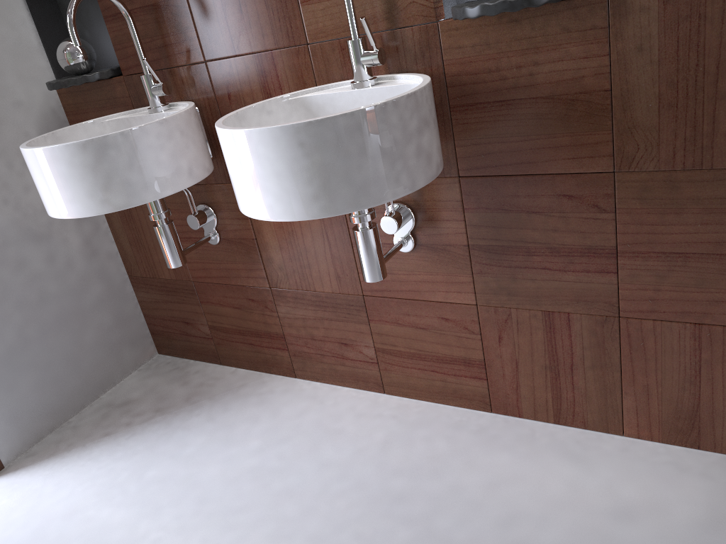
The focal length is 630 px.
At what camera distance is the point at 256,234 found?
1.74 meters

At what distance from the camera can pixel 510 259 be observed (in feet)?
4.55

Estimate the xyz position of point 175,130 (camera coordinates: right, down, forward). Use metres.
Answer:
(-0.43, -0.32, 1.43)

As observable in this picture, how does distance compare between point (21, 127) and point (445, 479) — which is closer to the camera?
point (445, 479)

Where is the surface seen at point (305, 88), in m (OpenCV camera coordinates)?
(-0.13, -0.42, 1.45)

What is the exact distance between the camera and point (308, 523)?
4.59ft

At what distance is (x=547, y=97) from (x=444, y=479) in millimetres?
857

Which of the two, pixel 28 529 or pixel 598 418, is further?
pixel 28 529

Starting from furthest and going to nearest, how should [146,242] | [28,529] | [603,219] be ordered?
[146,242]
[28,529]
[603,219]

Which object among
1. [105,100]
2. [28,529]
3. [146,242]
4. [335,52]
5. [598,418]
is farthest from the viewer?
[146,242]

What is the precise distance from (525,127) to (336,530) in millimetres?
935

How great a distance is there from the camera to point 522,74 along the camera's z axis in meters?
1.19

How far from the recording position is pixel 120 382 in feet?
7.02

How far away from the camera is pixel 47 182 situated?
1404mm

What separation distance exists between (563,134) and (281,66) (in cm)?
66

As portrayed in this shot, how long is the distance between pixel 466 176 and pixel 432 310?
37 cm

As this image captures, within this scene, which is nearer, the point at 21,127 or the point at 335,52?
the point at 335,52

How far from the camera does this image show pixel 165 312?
2.13m

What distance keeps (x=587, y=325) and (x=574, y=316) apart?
0.03 metres

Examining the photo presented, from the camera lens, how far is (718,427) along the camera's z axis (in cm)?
132

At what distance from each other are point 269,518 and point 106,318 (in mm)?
996

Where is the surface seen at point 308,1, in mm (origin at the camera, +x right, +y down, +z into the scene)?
(-116, -579, 1347)

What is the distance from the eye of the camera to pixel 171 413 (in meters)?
1.91
